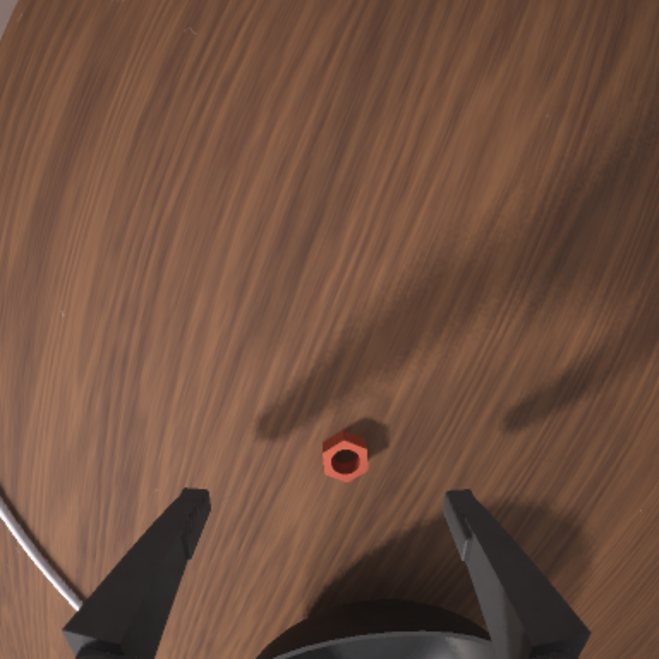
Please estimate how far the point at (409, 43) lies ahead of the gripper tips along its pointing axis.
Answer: about 1.9 centimeters
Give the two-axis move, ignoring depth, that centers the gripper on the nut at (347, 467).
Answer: right 0.8 centimeters, up 0.2 centimeters
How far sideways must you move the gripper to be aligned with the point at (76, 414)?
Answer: left 10.3 centimeters
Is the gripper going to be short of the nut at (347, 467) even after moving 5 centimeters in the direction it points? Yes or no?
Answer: no
